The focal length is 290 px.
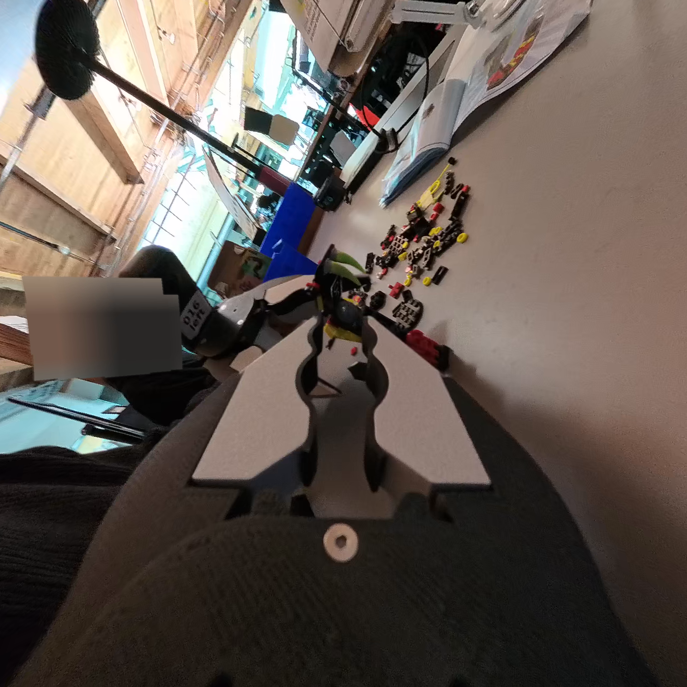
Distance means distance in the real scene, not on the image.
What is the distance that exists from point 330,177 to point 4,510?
2.580ft

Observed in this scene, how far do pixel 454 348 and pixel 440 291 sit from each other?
0.062 m

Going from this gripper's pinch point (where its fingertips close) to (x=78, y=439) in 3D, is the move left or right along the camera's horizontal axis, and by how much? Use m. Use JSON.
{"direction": "left", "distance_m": 3.741}

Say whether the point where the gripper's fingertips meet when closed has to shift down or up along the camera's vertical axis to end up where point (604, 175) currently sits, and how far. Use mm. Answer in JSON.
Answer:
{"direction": "up", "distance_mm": 75}

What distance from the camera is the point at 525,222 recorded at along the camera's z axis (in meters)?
0.188

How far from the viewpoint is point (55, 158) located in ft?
12.194

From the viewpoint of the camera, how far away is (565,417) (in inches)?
4.97

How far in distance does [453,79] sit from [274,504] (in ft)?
1.569

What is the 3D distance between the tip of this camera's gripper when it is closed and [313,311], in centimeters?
13.0

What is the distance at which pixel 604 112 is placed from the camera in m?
0.169

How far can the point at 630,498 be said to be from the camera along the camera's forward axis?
10.0cm

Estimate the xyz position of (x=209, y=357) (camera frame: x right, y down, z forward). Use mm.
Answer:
(-117, 12, 253)

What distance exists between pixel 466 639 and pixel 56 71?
7.204 feet

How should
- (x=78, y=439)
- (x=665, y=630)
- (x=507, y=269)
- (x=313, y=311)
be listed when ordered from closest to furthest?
(x=665, y=630) < (x=507, y=269) < (x=313, y=311) < (x=78, y=439)

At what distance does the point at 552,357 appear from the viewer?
0.140 meters

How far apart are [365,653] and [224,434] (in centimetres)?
5.2

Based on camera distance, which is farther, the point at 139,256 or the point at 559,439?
the point at 139,256

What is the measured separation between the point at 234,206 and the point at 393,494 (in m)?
1.534

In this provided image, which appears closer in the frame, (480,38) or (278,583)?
(278,583)

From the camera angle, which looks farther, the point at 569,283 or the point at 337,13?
the point at 337,13

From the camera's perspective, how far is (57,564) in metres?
0.207

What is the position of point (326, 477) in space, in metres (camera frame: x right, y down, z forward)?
(-0.017, 0.131, 0.282)

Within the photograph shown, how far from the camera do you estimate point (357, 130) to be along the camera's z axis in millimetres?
4794

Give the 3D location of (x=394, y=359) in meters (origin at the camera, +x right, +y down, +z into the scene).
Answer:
(0.018, 0.006, 0.101)

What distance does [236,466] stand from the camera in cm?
6.6

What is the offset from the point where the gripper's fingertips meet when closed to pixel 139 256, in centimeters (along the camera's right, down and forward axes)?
(-15.2, -5.0, 6.1)

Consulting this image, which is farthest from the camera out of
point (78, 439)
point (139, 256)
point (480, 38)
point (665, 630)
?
point (78, 439)
